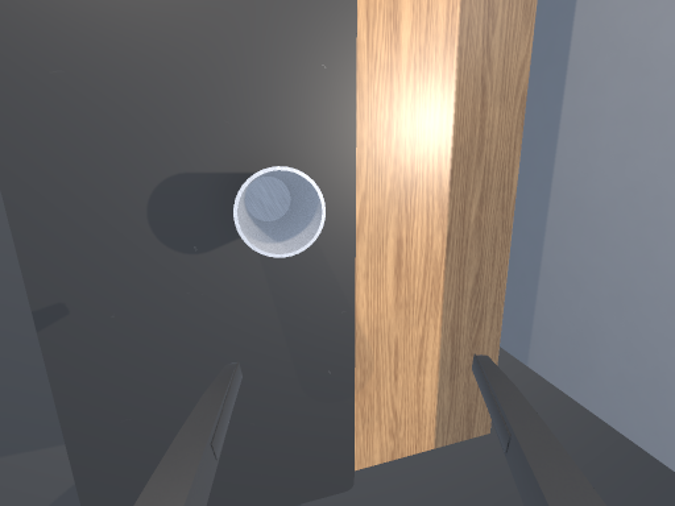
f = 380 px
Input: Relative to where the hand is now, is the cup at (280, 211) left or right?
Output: left
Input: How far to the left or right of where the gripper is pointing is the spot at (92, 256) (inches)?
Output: 9 left
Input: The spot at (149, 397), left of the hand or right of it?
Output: left
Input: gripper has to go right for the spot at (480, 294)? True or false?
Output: true
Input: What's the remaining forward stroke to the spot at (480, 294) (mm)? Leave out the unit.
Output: 293
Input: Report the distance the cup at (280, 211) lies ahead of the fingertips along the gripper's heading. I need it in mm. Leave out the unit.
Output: 240
